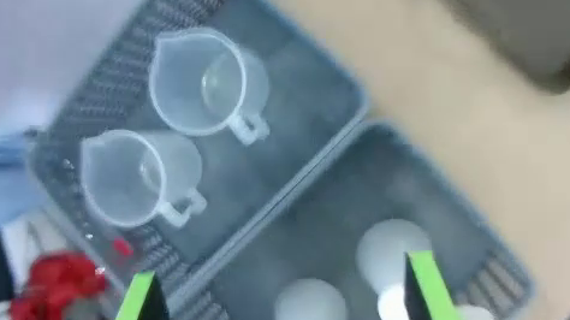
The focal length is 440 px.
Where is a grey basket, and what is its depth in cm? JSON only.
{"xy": [318, 102], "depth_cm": 47.0}
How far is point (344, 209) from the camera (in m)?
0.47
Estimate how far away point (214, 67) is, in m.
0.50
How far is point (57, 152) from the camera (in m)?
0.47
